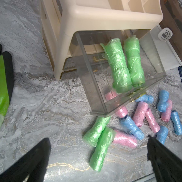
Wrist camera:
Which way should the end effector shift to line up with the open drawer @ column 85, row 66, left or right?

Easy: left.

So how far away from us is the open drawer @ column 85, row 66 in this picture?

About 154 millimetres.

To line the tool tip up with the open drawer @ column 85, row 66, do you move up or down in the image?

Up, toward the open drawer @ column 85, row 66.

